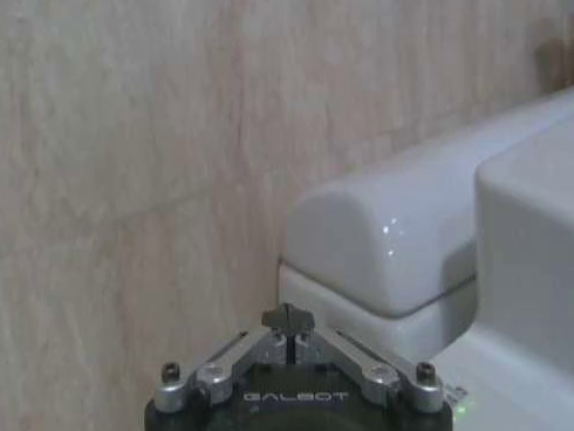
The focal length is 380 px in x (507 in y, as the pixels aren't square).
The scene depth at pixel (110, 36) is 31 cm.
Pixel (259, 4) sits 38 cm from the camera.
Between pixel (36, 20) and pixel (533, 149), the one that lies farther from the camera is pixel (36, 20).
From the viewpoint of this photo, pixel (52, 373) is 30 cm away.
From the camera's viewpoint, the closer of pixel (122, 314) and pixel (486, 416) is pixel (486, 416).
